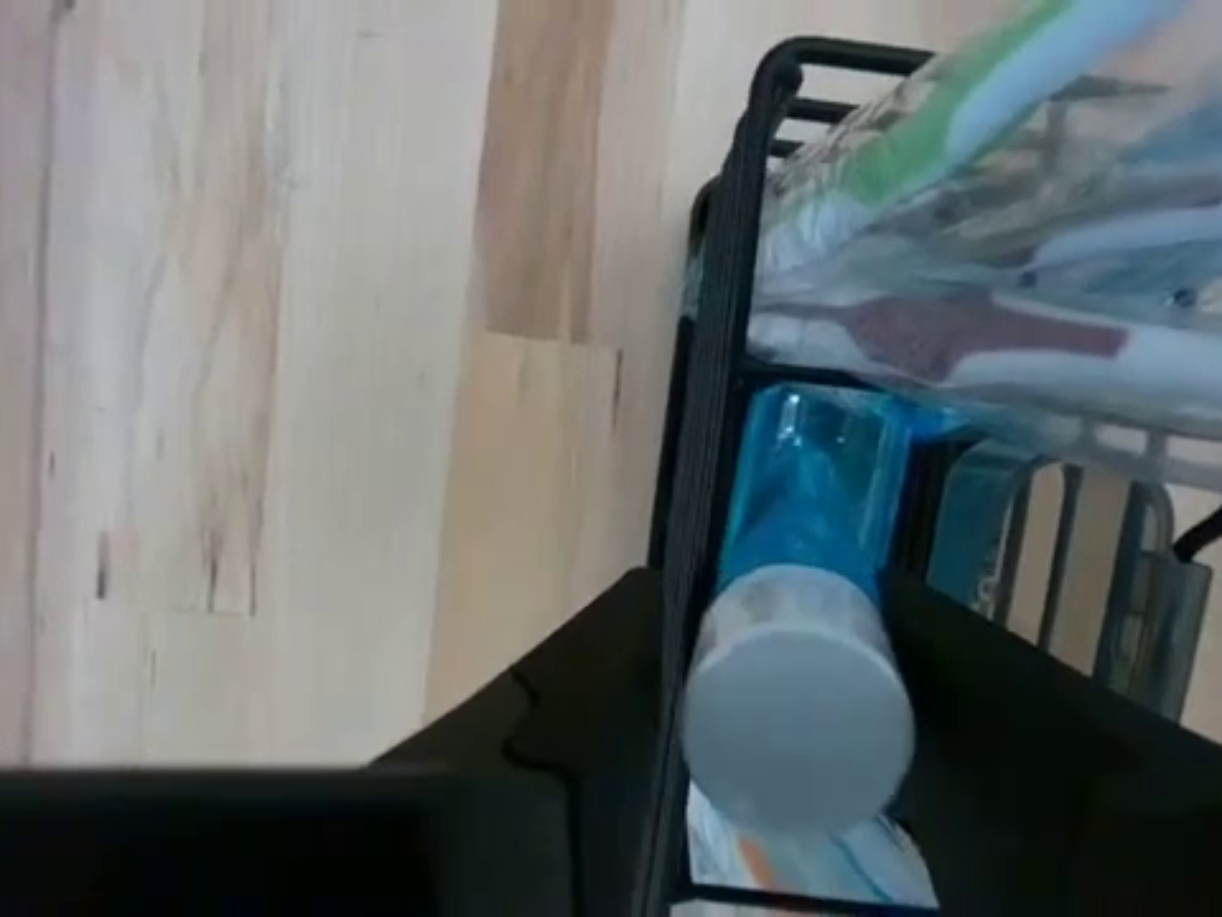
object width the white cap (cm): 2.0
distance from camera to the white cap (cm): 7.5
